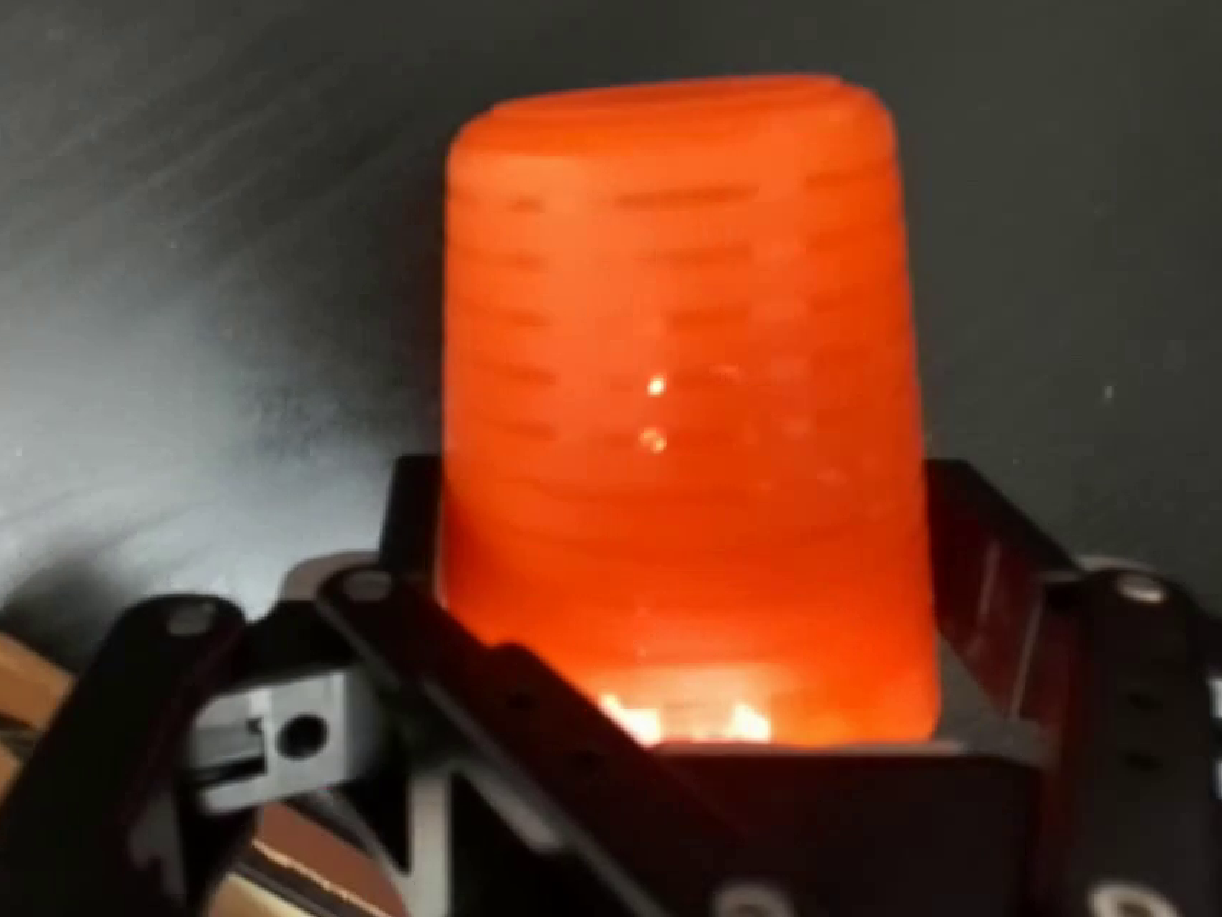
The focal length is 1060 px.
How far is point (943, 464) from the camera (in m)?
0.157
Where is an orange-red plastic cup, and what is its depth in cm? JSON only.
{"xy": [685, 544], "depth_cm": 12.4}
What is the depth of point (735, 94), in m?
0.130
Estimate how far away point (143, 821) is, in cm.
8.5
